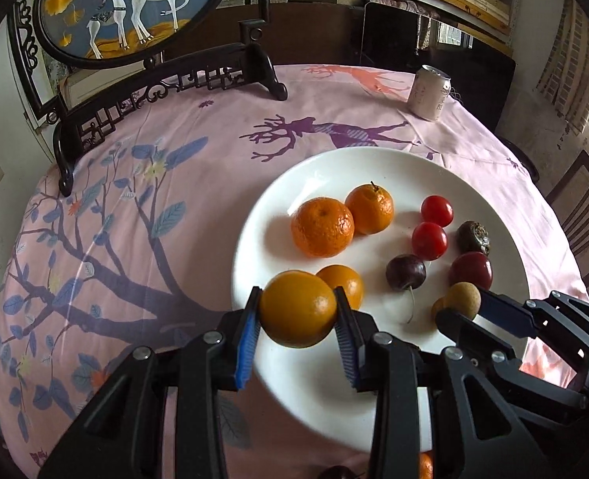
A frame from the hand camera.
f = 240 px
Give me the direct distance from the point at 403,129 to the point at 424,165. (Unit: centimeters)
12.3 centimeters

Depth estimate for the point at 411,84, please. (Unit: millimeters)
431 millimeters

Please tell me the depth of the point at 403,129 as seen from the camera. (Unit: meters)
0.302 meters

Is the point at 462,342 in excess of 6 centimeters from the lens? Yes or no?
yes

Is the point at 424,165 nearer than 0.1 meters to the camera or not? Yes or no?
no

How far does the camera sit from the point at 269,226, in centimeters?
17.8 centimeters

